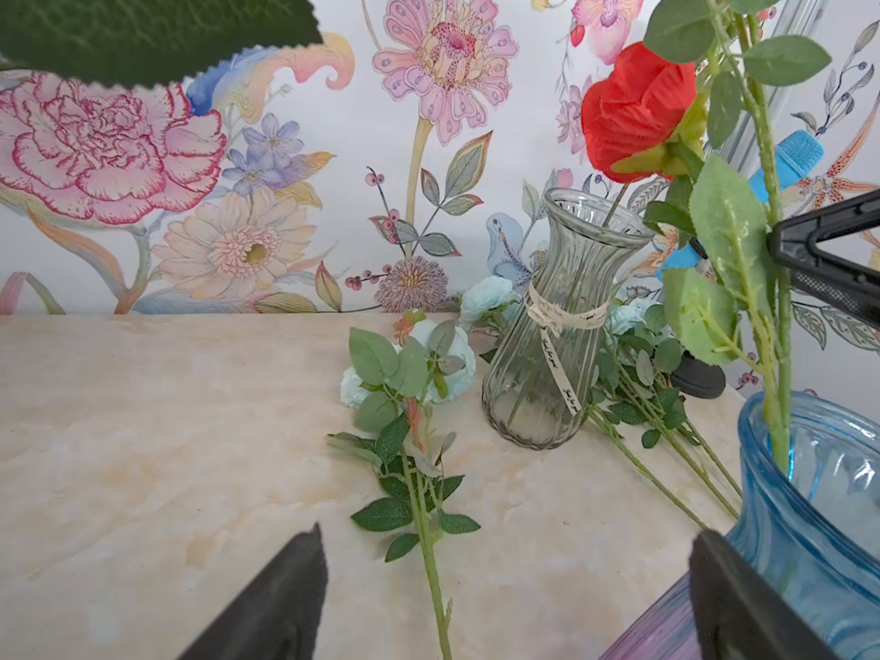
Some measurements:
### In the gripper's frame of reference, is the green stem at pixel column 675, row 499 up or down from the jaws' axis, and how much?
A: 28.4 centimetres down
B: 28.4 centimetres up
A: 28.4 centimetres down

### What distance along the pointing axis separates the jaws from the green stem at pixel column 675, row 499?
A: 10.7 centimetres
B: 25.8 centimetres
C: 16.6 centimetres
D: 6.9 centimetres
B: 25.8 centimetres

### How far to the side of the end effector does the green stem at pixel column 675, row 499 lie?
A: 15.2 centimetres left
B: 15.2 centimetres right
B: 15.2 centimetres right

